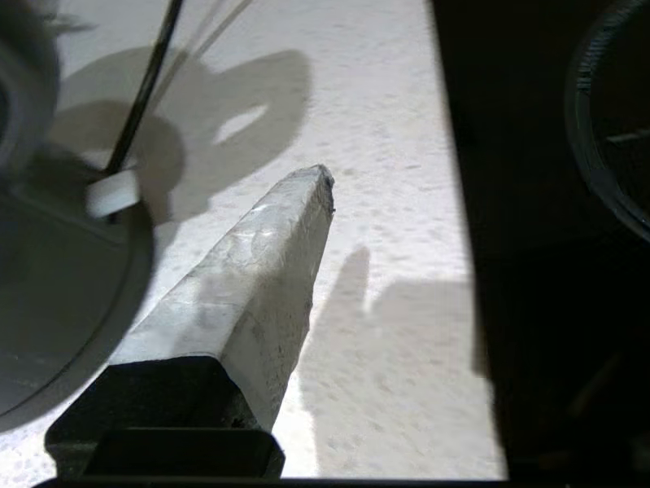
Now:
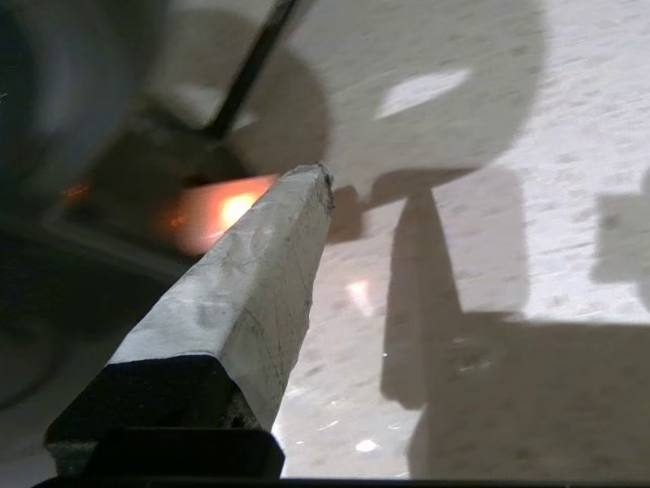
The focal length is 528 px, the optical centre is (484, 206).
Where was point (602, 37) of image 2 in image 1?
[343, 72]
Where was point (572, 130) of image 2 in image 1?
[327, 128]
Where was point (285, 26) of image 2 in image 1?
[151, 103]
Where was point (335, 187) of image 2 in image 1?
[190, 190]
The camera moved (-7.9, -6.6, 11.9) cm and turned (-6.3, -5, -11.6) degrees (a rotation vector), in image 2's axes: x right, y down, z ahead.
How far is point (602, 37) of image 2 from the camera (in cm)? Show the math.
Same point in image 1: (343, 72)
Lens distortion: small
With the camera's turn undone = (343, 72) rotated by (6.3, 5, 11.6) degrees = (423, -10)
Parallax in x = 423 - 602 = -179 px
Pixels from centre = 423 - 484 = -61 px
Depth = (focal length * move right - pixels from centre * move ahead) / parallax = (528 * (-7.9) - (-61) * 11.9) / (-179) = (-4171.2 - (-725.9)) / (-179) = -3445.3 / (-179) = 19.2 cm
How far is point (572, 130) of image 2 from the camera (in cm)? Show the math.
Same point in image 1: (327, 128)
Lens distortion: small
With the camera's turn undone = (327, 128) rotated by (6.3, 5, 11.6) degrees = (397, 44)
Parallax in x = 397 - 572 = -175 px
Pixels from centre = 397 - 484 = -87 px
Depth = (focal length * move right - pixels from centre * move ahead) / parallax = (528 * (-7.9) - (-87) * 11.9) / (-175) = (-4171.2 - (-1035.3)) / (-175) = -3135.9 / (-175) = 17.9 cm
